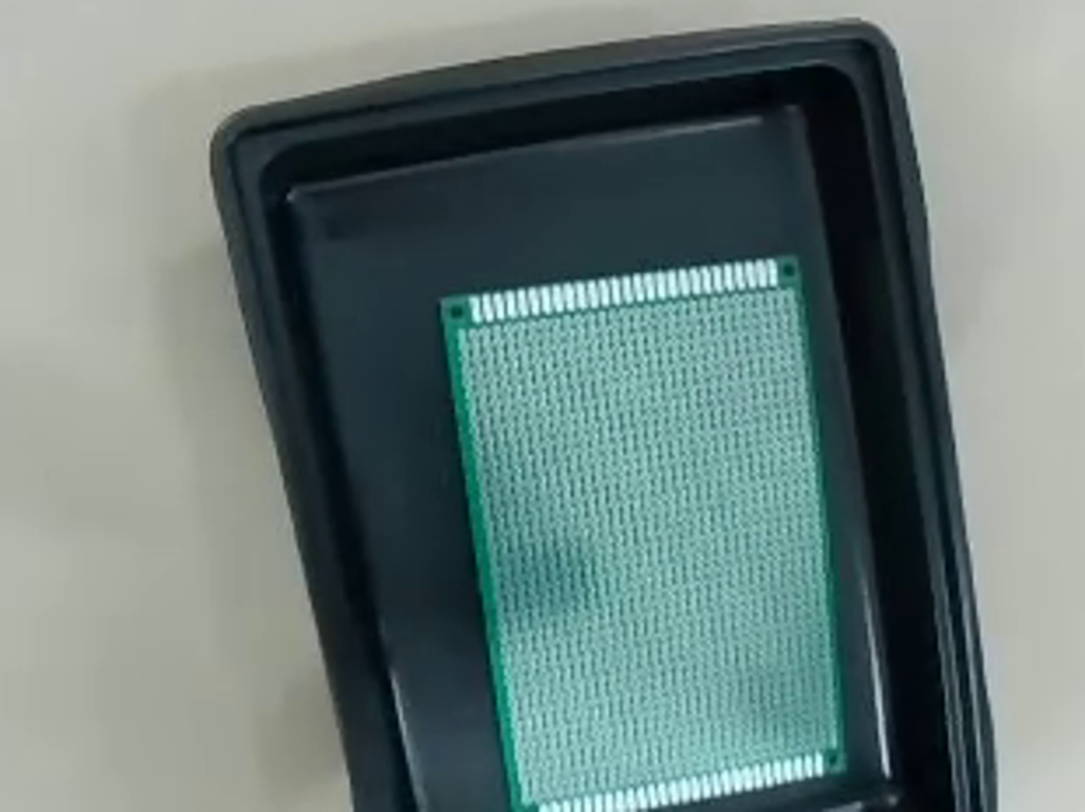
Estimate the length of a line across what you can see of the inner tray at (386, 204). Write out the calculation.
True span ≈ 13.3 cm
Opposite edges: (310, 572), (948, 441)
Apparent span = √((948 - 310)² + (572 - 441)²) = 651 px
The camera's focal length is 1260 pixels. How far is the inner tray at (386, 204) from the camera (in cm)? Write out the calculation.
Depth = focal length · true span / apparent span = 1260 · 13.3 / 651 = 25.7 cm
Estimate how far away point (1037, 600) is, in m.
0.288
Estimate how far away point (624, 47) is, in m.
0.228
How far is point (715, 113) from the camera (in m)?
0.257
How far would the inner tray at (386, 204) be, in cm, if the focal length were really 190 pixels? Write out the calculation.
Depth = focal length · true span / apparent span = 190 · 13.3 / 651 = 3.9 cm
